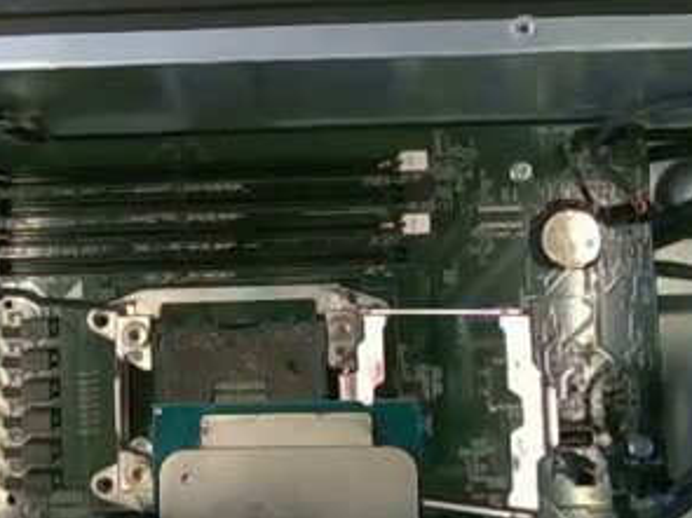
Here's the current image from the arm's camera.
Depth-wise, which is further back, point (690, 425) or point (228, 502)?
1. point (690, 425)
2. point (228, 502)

1. point (690, 425)

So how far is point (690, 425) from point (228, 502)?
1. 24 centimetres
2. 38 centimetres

1. 24 centimetres

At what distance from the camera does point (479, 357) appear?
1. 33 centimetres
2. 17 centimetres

1. 33 centimetres

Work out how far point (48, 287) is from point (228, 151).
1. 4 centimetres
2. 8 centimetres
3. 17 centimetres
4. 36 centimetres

2. 8 centimetres

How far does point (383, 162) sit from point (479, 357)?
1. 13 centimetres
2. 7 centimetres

2. 7 centimetres

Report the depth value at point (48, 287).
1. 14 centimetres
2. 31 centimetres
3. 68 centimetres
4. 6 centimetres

2. 31 centimetres

